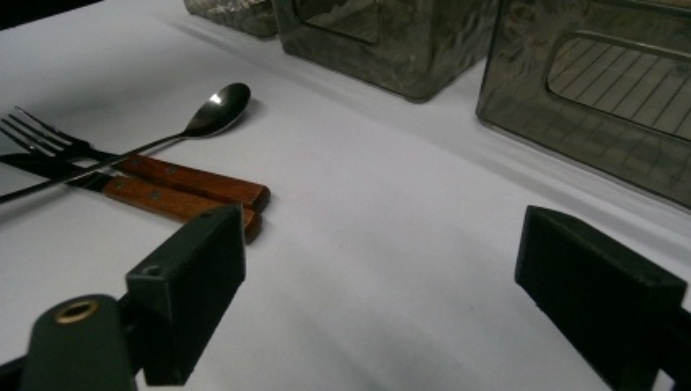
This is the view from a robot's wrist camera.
Between the point at [357, 352] and the point at [157, 266], the greater distance from the camera belongs to the point at [357, 352].
The Euclidean distance from the point at [160, 111] to the point at [157, 266] measures 9.2 inches.
The segment joining the point at [646, 25] and the point at [284, 158] has a length of 6.8 inches.
The photo places the point at [646, 25] at a depth of 5.2 inches.
